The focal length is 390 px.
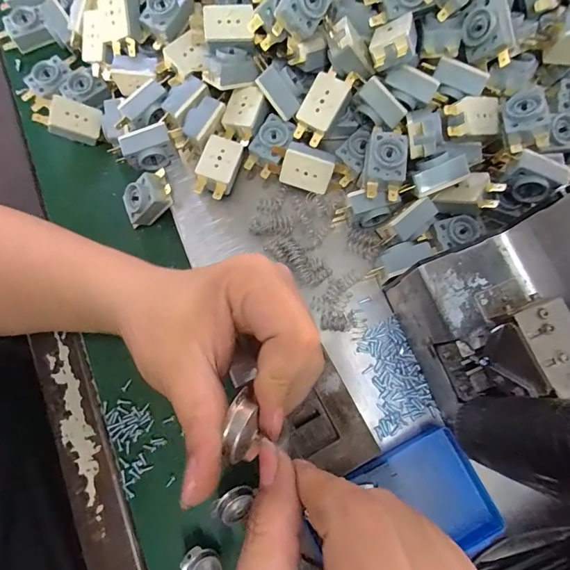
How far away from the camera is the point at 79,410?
0.960 ft

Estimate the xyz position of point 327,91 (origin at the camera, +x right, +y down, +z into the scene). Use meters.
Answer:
(0.031, -0.140, 0.280)

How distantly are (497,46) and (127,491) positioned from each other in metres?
0.411

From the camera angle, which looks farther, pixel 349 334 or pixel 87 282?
pixel 349 334

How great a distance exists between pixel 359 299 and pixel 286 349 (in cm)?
15.1

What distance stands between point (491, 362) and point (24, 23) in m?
0.463

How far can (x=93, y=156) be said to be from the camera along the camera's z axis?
349mm

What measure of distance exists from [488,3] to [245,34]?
0.170 m

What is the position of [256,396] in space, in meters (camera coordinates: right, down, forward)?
(-0.011, 0.043, 0.151)

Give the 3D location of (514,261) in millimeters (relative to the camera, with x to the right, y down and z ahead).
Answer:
(128, -13, 217)

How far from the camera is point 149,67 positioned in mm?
304

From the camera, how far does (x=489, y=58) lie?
280mm

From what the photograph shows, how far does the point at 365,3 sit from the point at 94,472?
39.5 cm

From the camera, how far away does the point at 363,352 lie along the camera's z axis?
11.06 inches

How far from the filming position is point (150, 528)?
278mm

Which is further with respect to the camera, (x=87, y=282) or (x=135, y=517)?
(x=135, y=517)

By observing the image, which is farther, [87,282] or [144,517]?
[144,517]

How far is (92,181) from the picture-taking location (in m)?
0.358

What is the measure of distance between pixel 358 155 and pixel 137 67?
18.7 centimetres

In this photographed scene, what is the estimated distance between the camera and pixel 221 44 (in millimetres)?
291

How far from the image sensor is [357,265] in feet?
0.967
